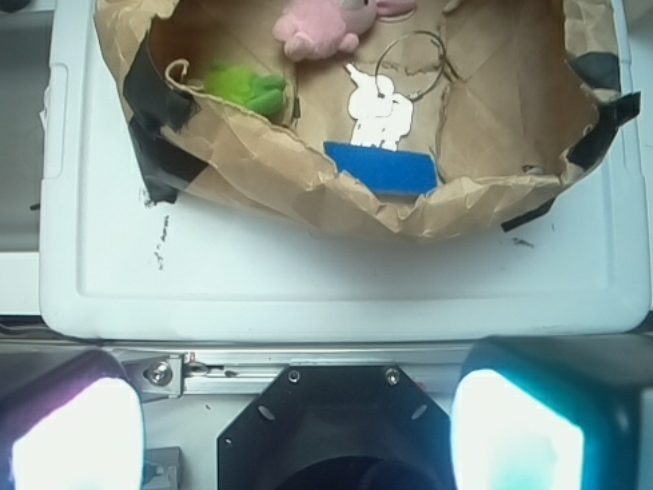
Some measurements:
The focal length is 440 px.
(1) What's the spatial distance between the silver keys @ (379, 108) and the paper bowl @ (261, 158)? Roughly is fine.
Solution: roughly 6 inches
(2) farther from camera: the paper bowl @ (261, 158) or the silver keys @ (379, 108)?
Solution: the silver keys
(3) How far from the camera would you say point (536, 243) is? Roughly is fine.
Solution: roughly 12 inches
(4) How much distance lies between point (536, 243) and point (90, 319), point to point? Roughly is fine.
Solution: roughly 12 inches
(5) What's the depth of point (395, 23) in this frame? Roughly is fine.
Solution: roughly 12 inches
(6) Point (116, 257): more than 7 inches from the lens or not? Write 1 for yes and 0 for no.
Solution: 1
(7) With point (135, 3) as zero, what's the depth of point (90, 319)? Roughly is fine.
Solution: roughly 4 inches
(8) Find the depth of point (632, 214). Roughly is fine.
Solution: roughly 12 inches
